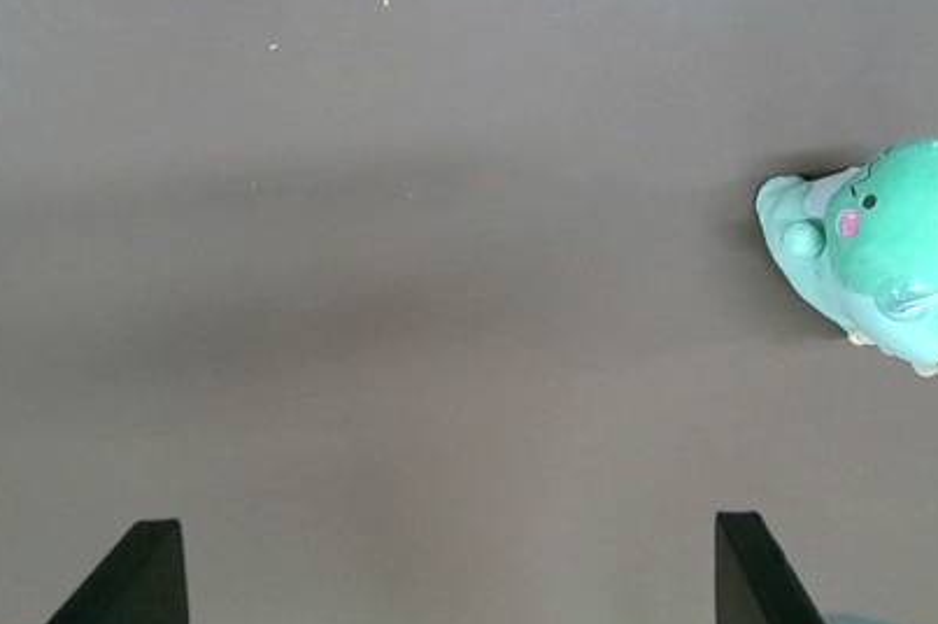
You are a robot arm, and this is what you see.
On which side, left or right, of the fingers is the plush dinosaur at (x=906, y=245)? Right, I think.
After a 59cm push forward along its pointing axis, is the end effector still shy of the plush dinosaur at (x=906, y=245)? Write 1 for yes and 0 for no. 0
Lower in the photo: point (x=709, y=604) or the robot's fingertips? In the photo, point (x=709, y=604) appears lower than the robot's fingertips.
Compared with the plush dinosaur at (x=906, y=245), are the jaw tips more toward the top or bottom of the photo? The jaw tips are nearer the bottom of the photo than the plush dinosaur at (x=906, y=245).
